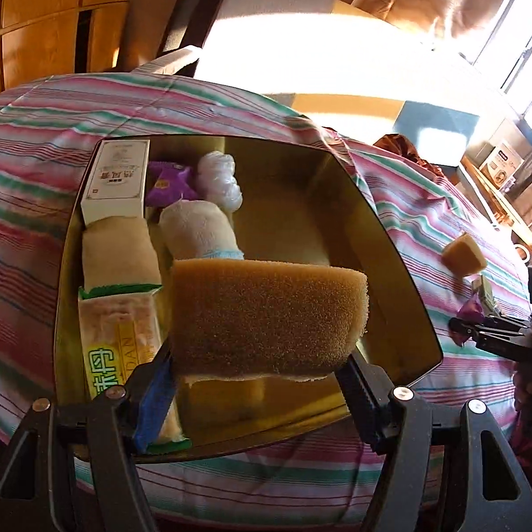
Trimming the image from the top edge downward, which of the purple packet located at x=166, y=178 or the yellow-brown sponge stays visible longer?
the yellow-brown sponge
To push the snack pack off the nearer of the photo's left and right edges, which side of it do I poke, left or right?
right
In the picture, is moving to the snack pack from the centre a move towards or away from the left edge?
towards
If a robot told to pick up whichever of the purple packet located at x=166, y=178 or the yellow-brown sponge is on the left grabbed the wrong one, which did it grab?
the yellow-brown sponge
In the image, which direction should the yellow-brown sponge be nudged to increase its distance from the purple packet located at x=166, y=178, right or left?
right
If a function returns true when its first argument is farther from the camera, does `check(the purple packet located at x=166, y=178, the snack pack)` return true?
yes
